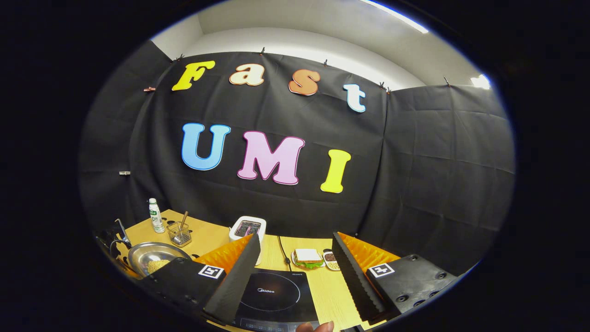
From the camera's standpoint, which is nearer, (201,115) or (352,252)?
(352,252)

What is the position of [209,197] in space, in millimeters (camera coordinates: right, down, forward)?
(-547, 199, 824)

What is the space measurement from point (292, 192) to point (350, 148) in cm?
53.2

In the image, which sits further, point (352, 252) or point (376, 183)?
point (376, 183)

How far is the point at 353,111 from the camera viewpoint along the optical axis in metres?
0.999

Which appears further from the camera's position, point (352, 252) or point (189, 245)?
point (189, 245)

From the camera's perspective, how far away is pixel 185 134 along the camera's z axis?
74.2 centimetres

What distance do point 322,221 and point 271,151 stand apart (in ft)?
2.069

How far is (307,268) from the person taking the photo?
0.482m

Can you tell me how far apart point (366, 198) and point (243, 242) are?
109.4 centimetres

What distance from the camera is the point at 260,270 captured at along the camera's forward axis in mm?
386

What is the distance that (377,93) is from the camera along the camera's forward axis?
105.4cm

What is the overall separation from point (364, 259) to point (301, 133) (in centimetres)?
90.8

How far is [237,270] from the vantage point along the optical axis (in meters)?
0.072

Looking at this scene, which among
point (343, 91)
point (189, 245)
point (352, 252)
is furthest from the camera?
point (343, 91)

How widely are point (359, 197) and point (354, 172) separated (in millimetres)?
213

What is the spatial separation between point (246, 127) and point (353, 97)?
2.805ft

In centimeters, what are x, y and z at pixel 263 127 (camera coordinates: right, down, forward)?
(-19.9, -29.5, 88.4)

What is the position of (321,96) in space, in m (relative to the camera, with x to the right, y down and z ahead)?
(0.191, -0.602, 0.954)

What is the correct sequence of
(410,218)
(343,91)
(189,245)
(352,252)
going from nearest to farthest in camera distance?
1. (352,252)
2. (189,245)
3. (410,218)
4. (343,91)

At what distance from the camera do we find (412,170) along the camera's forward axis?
32.09 inches

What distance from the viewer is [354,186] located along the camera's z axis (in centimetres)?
99.3

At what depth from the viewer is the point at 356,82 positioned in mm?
1014
